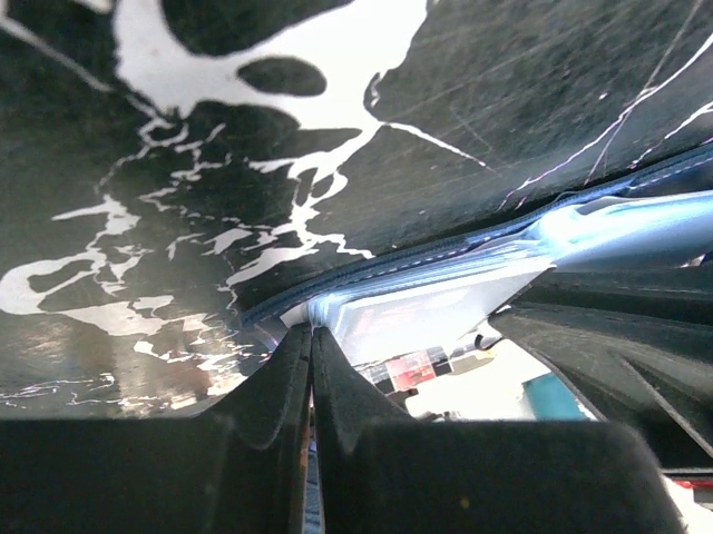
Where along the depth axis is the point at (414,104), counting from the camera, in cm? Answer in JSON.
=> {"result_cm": 5.9}
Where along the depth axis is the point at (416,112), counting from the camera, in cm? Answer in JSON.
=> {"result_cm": 6.1}
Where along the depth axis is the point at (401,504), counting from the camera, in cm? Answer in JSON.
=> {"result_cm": 3.0}
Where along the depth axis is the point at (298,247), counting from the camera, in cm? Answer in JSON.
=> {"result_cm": 9.0}
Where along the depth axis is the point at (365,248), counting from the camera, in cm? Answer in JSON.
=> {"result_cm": 10.6}
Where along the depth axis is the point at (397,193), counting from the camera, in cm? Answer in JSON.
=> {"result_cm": 8.3}
